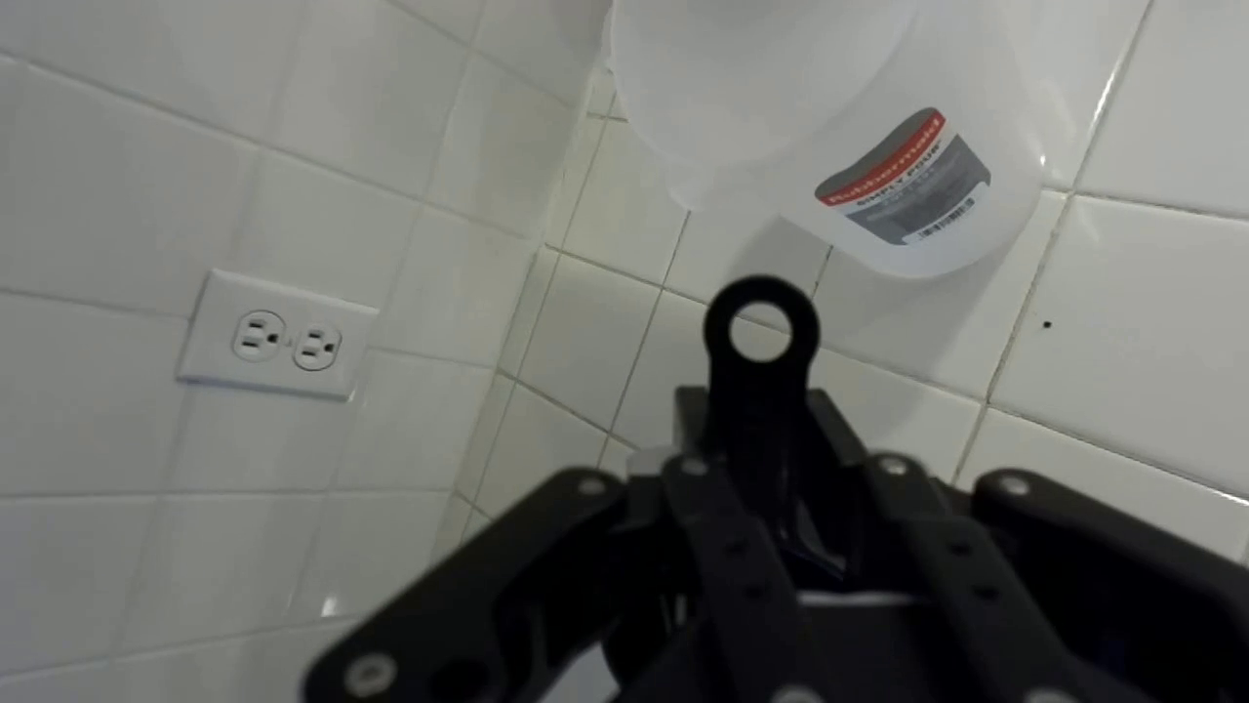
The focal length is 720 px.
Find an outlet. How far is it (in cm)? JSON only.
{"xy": [279, 338], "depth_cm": 46.4}
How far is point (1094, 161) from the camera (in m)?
0.353
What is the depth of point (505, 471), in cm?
58.7
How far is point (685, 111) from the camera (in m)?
0.256
